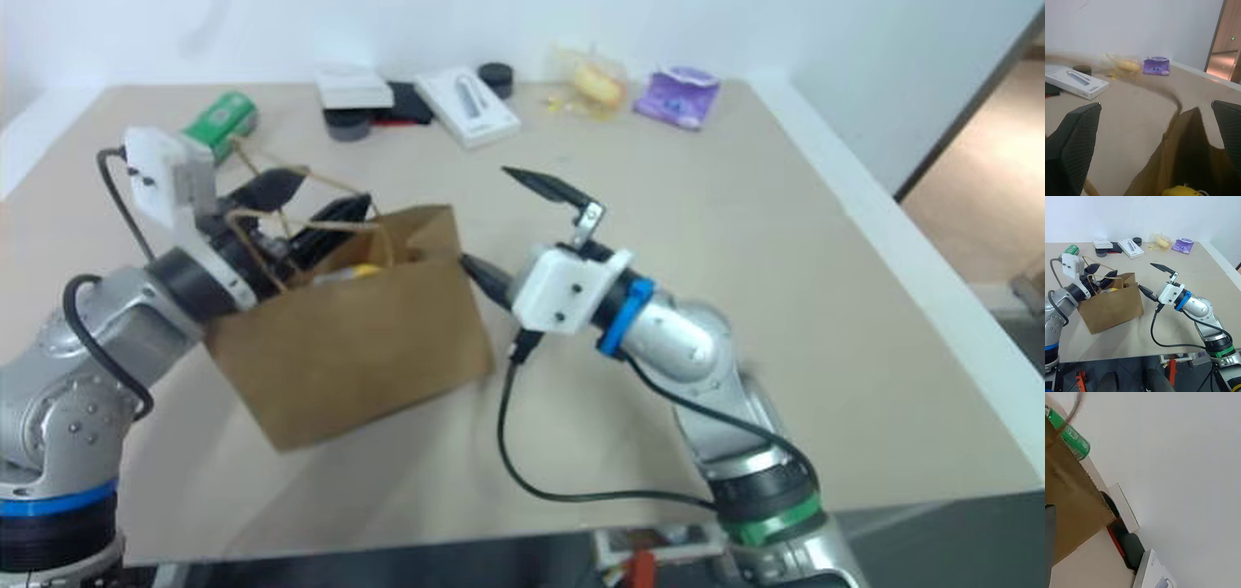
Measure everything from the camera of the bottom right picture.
**Question:** From the camera's point of view, is the surface at 1063,466 or the surface at 1180,583 farther away?
**Answer:** surface at 1180,583

**Question:** 14 cm — is the surface at 1051,512 closer than that to the camera? Write 1 for yes and 0 for no.
**Answer:** 1

**Question:** Next, the distance between the surface at 1180,583 and the surface at 1162,584. In centimeters, please. Leave out the unit.
**Answer:** 12.1

**Question:** How far does the camera sit from the surface at 1120,557, in centimeters? Leave out the unit.
**Answer:** 59.2

